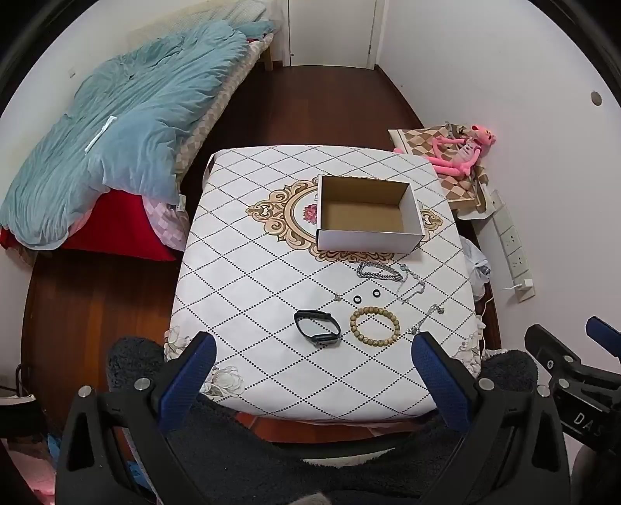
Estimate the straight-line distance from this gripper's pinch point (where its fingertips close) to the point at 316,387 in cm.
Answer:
25.9

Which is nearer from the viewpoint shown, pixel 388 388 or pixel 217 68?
pixel 388 388

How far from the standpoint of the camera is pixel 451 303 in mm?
392

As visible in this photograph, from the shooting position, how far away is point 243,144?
1226 millimetres

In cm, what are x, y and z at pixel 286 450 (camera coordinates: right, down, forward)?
(-4.6, 33.4, 33.0)

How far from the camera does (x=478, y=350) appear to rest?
354 millimetres

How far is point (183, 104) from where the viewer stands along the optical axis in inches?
20.23

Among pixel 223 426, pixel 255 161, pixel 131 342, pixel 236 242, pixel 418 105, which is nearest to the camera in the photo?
pixel 223 426

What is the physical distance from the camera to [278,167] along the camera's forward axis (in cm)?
52.4

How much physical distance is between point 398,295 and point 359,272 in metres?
0.080

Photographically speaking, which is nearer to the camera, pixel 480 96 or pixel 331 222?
pixel 331 222

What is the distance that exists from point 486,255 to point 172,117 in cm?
122.9

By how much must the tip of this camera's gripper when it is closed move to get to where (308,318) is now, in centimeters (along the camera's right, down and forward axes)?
(-0.6, 5.4, 25.2)

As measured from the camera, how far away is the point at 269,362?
352 mm

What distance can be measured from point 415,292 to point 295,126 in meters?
1.312

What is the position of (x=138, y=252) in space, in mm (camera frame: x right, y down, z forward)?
(-601, -40, 667)

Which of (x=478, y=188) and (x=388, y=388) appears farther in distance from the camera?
(x=478, y=188)

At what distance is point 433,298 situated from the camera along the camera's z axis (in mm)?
398

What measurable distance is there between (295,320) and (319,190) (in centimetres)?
22.3

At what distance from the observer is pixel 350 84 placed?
1630 millimetres

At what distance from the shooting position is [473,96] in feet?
2.278

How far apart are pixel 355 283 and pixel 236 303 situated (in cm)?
20.8

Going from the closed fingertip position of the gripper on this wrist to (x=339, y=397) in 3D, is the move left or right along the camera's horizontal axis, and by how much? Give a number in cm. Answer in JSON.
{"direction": "right", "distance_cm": 4.2}

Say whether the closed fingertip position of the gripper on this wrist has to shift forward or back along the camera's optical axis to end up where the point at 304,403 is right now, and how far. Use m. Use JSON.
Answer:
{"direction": "forward", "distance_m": 0.196}

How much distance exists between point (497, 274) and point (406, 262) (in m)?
0.655

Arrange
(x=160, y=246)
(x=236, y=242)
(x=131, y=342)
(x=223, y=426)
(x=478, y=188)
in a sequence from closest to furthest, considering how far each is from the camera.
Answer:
(x=223, y=426)
(x=131, y=342)
(x=236, y=242)
(x=160, y=246)
(x=478, y=188)

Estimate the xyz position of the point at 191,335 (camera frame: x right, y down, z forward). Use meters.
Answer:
(-0.209, 0.124, 0.361)
